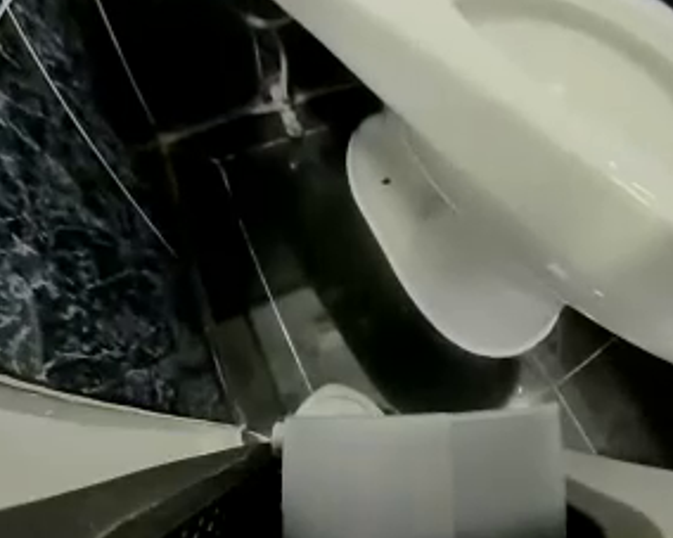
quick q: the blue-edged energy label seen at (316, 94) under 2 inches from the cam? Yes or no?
I can't answer that: there isn't a blue-edged energy label in the photo.
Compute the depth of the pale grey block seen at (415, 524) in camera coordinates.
2.8 inches
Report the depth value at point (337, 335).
19.4 inches
